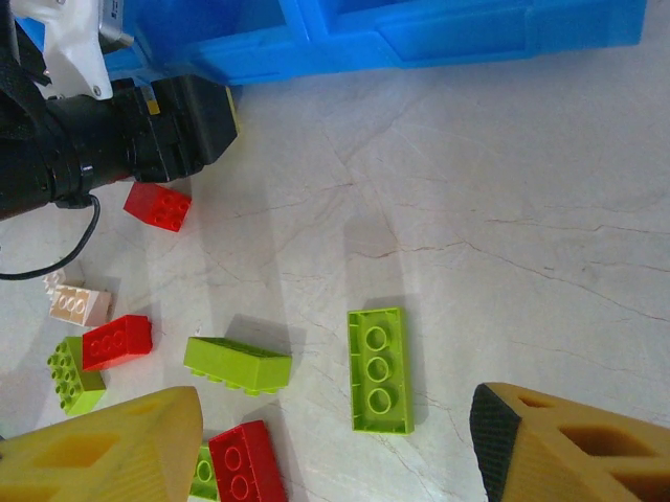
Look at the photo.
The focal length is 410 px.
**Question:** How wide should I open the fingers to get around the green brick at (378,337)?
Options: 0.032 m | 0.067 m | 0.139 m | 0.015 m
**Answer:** 0.032 m

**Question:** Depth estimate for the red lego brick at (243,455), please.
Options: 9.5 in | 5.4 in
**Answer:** 9.5 in

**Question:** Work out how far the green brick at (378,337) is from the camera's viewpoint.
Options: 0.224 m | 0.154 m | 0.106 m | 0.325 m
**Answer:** 0.224 m

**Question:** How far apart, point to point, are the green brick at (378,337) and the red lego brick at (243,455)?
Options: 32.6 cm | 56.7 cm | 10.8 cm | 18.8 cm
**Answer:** 10.8 cm

